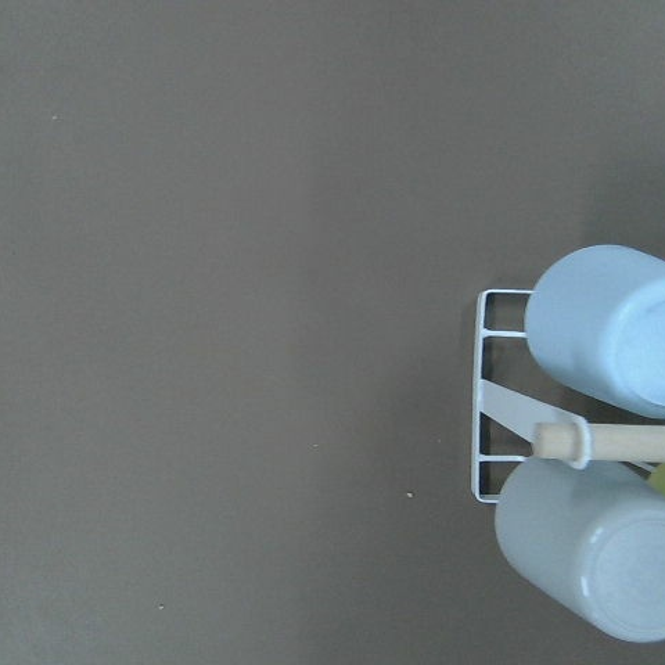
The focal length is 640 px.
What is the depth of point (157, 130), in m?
0.41
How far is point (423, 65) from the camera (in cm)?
40.5
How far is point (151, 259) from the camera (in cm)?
41.5
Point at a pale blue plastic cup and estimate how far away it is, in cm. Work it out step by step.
Pixel: (633, 331)
Opposite edges: (608, 404), (664, 262)
Size in the image = sqrt((664 - 608)**2 + (404 - 262)**2) = 153 px
Actual size ~ 6.2 cm
Depth = focal length * actual size / size in the image = 640 * 6.2 / 153 = 25.9 cm
